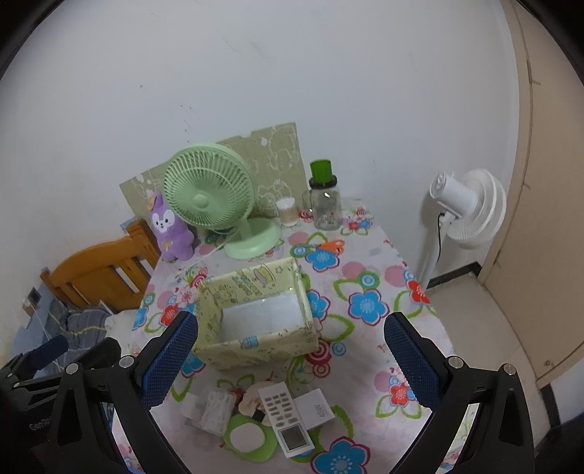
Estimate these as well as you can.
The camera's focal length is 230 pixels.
(1) The spot at pixel (319, 429) is how far from the camera?
1: 106 mm
2: 165 mm
3: 258 mm
Solution: 3: 258 mm
(2) Distance of the spot at pixel (383, 407) from camera < 620 mm?
1: Yes
2: No
Solution: 1: Yes
(3) Which one is more distant from the lens: the spot at pixel (335, 354) or the spot at pixel (319, 109)?
1: the spot at pixel (319, 109)
2: the spot at pixel (335, 354)
Solution: 1: the spot at pixel (319, 109)
(4) Tell me which of the spot at pixel (161, 407) and the spot at pixel (334, 62) sits nearer to the lens.
1: the spot at pixel (334, 62)
2: the spot at pixel (161, 407)
Solution: 2: the spot at pixel (161, 407)
(5) How much distance lies between the spot at pixel (319, 429) and the spot at pixel (335, 354), point to point?
1: 83 mm
2: 223 mm
3: 51 mm
4: 136 mm
Solution: 4: 136 mm
(6) Checking: how far is the spot at pixel (123, 170) from my camera right now?
1: 1041 mm
2: 539 mm
3: 3884 mm
4: 2011 mm
Solution: 2: 539 mm
(7) How far is the spot at pixel (319, 109) to the spot at pixel (123, 170)?
1: 400 mm
2: 631 mm
Solution: 2: 631 mm
(8) How far is the spot at pixel (383, 407) to the spot at pixel (334, 62)?
1: 772 mm
2: 456 mm
3: 1307 mm
4: 2213 mm
Solution: 1: 772 mm
